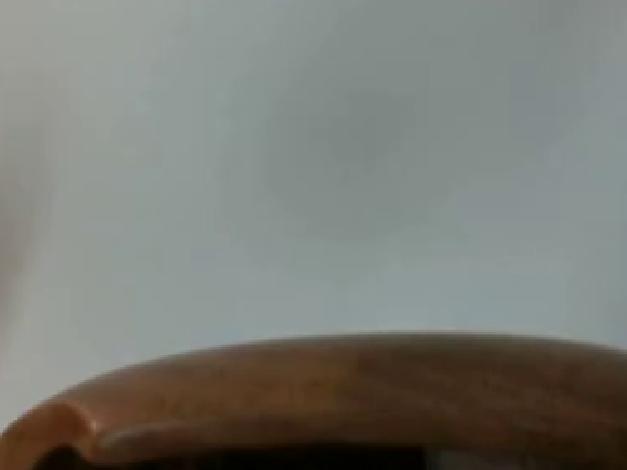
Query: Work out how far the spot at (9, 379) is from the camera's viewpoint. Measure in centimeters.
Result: 39.2 centimeters.
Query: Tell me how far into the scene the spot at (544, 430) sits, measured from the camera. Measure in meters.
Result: 0.097 meters.
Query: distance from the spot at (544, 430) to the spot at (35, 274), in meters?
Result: 0.325 meters.
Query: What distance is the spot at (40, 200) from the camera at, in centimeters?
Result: 39.6 centimeters.
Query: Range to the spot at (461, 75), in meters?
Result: 0.381 meters.
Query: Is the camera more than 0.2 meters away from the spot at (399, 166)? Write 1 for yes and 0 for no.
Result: 1
